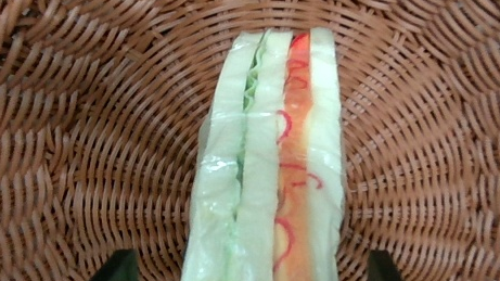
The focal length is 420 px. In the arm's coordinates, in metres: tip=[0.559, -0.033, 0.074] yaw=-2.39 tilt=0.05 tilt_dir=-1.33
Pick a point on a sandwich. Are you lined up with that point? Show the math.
Sandwich: pixel (268, 217)
Spot straight below the gripper: (256, 259)
Offset right in the picture ~ 0.005 m
Offset up in the picture ~ 0.028 m
Picture right, in the arm's axes = (cos(yaw), sin(yaw)) = (cos(-2.39), sin(-2.39)) = (-0.731, -0.683)
Picture up, in the arm's axes = (-sin(yaw), cos(yaw)) = (0.683, -0.731)
Move = offset right * picture right + offset up * picture up = 0.005 * (-0.731, -0.683) + 0.028 * (0.683, -0.731) = (0.015, -0.024) m
Target = tip + move = (0.559, -0.033) + (0.015, -0.024) = (0.574, -0.057) m
Distance to move = sqrt(0.015**2 + (-0.024)**2) = 0.028 m
Lined up (within 0.02 m)? 0.028 >= 0.02, so no
